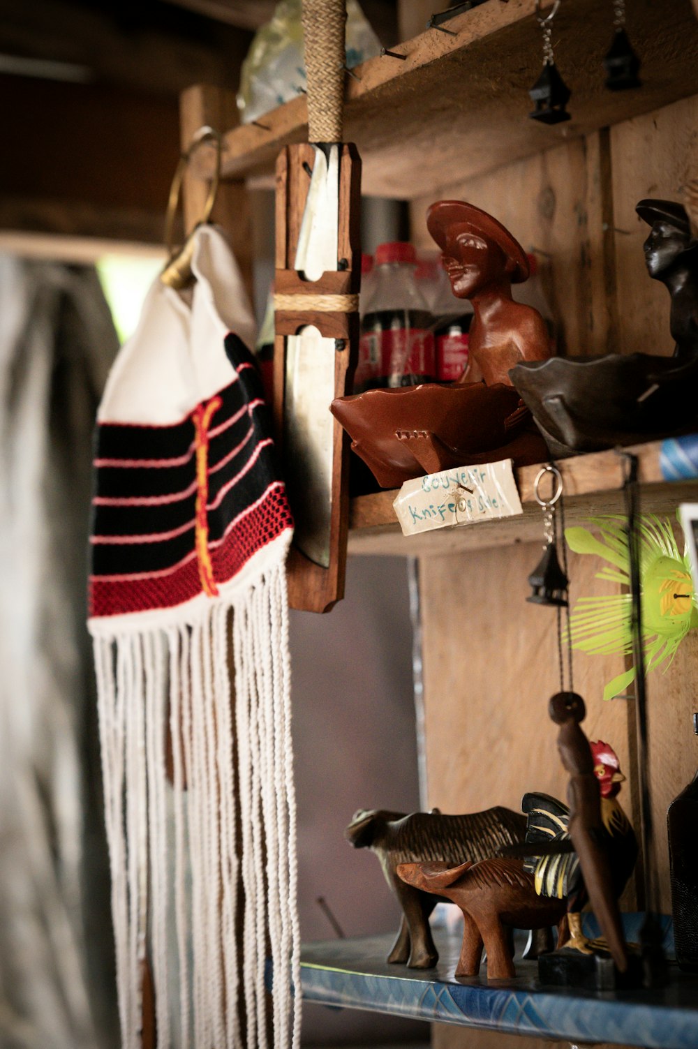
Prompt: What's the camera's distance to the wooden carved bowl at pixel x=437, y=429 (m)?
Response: Approx. 1.334 metres.

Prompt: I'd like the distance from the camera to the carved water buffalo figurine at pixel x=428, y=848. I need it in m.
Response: Approx. 1.434 metres.

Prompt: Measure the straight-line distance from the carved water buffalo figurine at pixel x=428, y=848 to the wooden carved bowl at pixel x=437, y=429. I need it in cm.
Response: Approx. 34.9 centimetres.

